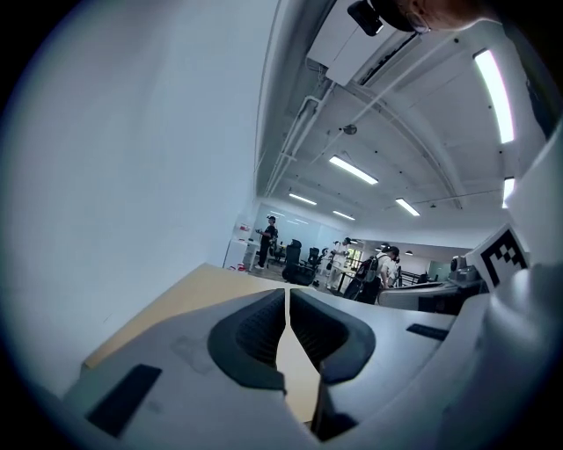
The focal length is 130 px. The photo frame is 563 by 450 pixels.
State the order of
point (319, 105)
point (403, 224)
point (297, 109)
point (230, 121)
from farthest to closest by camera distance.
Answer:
point (403, 224), point (297, 109), point (319, 105), point (230, 121)

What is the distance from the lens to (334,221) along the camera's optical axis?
204.79 inches

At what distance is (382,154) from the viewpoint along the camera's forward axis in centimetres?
238.4

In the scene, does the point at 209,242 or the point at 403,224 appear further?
the point at 403,224

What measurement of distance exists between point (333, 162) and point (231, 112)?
2202 millimetres

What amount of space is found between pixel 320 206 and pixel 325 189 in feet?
2.279

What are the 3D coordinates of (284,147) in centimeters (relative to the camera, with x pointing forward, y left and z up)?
(219.1, -1.7, 139.2)

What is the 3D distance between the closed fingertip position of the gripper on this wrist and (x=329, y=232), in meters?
5.535

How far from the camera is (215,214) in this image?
3.148 ft

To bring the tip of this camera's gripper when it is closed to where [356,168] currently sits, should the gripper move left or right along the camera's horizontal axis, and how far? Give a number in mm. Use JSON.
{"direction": "right", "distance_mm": 1368}

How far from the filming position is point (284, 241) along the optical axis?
5.070 meters

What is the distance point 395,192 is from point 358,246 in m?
2.584

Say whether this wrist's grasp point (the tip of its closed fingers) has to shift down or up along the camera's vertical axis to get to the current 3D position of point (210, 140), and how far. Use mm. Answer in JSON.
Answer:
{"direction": "up", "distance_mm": 422}

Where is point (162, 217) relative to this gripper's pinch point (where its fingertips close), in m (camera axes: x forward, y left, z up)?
(0.238, 0.405, 0.077)

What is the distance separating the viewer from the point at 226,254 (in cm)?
203.5

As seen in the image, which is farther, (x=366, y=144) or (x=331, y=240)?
(x=331, y=240)

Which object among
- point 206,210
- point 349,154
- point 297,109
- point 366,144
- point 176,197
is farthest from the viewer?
point 349,154

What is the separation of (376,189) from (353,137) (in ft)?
7.673

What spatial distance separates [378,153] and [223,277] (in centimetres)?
359.3

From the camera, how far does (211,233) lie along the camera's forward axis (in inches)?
39.10

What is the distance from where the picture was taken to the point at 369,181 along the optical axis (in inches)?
96.60

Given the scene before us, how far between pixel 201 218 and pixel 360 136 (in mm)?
3097

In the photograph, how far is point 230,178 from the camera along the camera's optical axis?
3.346 feet

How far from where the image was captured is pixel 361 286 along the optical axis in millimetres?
1721

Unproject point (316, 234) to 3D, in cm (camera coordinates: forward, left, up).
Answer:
(517.7, -129.2, -38.2)

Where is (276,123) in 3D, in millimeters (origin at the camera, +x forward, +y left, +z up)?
(2417, 147, 2144)

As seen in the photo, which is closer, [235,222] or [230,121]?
[230,121]
